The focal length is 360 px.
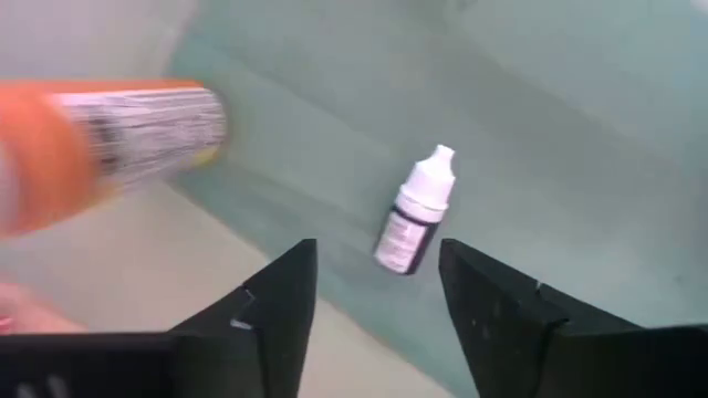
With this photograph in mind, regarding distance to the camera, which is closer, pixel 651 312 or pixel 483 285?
pixel 483 285

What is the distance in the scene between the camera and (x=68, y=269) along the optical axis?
193mm

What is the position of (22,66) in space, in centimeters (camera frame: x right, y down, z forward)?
(-14.9, -5.9, 16.0)

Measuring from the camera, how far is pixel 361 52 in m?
0.133

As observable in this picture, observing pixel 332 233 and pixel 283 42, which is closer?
pixel 283 42

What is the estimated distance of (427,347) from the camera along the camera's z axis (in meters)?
0.167

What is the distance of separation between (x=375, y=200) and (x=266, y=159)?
1.95 inches

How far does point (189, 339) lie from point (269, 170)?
12.1cm

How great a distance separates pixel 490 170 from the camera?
138 mm

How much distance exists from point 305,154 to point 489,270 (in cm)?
9.0

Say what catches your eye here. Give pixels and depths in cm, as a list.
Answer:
- small white bottle (412,213): 12.9 cm

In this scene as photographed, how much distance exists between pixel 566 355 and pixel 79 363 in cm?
6.6

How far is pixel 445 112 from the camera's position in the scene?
13.4cm

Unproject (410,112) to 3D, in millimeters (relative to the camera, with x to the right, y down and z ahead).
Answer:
(22, -33, 136)

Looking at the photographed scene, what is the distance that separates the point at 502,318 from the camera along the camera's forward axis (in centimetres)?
7.6

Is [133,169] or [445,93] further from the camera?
[445,93]

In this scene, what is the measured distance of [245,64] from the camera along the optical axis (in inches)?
5.59

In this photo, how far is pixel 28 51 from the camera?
0.517 feet
